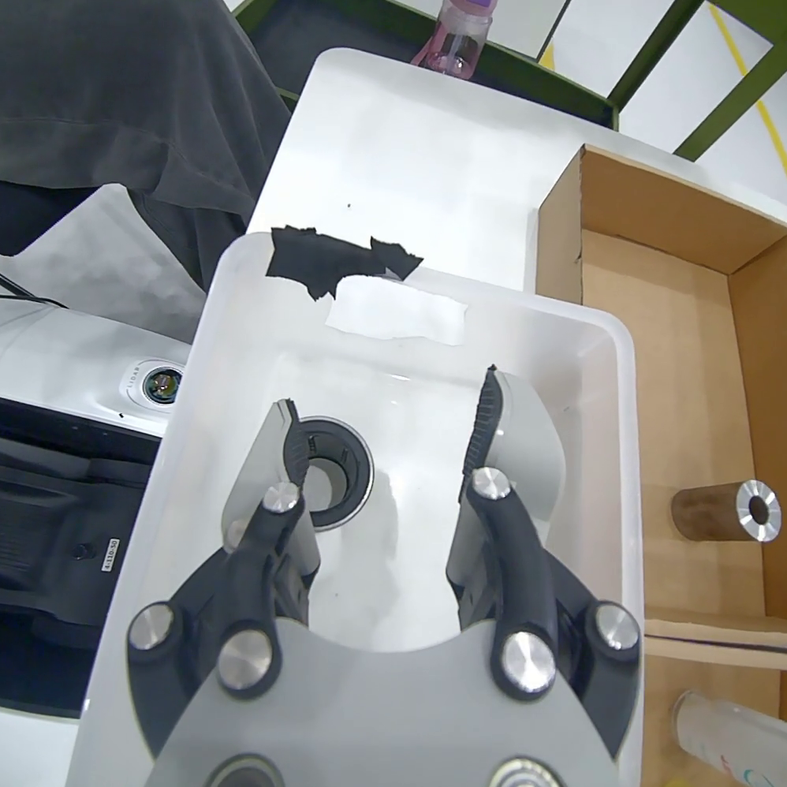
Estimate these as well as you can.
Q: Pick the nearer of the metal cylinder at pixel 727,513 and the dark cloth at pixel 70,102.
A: the metal cylinder
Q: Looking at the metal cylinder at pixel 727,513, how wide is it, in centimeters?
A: about 3.7 cm
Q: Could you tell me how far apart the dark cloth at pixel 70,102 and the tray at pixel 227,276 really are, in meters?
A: about 0.345 m
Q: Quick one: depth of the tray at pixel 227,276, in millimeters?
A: about 161 mm
